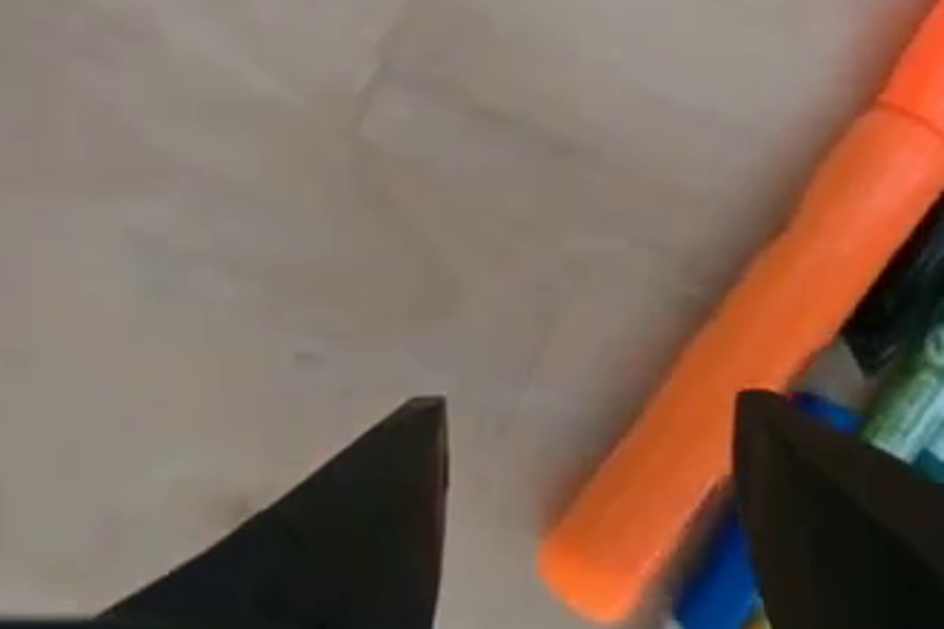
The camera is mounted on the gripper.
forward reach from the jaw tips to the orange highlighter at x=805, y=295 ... 1.9 inches
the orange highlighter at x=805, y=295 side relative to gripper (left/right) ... Right
